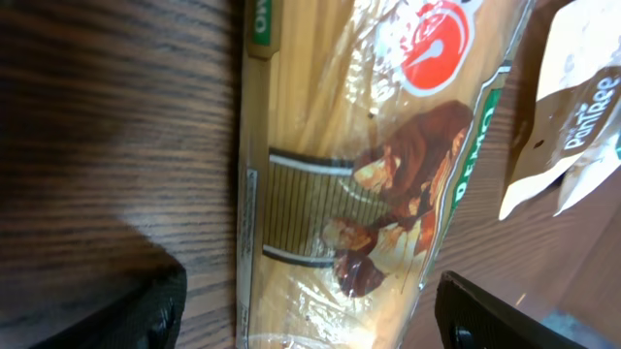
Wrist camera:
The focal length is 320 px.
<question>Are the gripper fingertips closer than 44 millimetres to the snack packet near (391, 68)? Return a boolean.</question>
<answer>False</answer>
